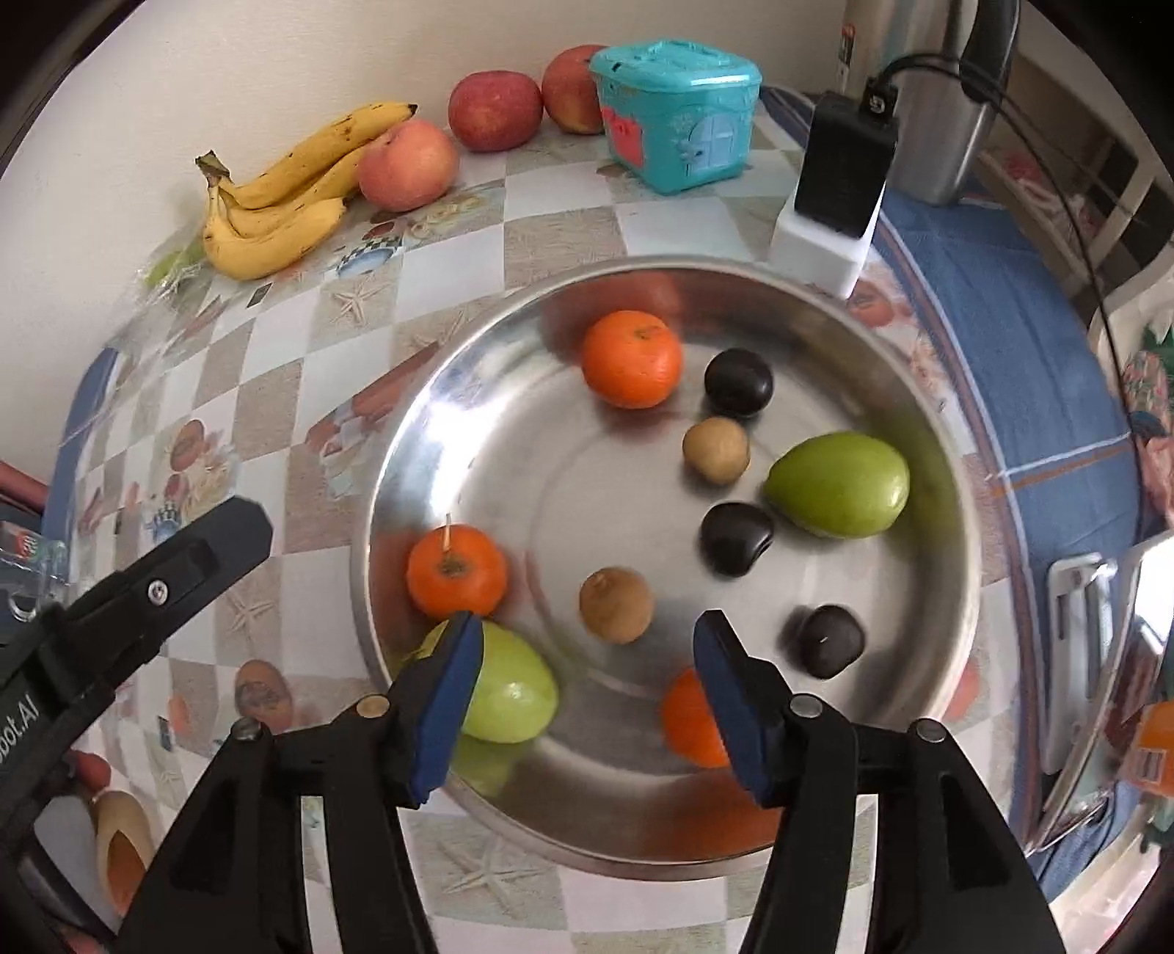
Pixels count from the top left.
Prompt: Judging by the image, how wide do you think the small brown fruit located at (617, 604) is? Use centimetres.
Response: Just about 2.5 centimeters.

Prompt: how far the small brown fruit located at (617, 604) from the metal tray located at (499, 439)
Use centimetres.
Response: Just about 8.7 centimeters.

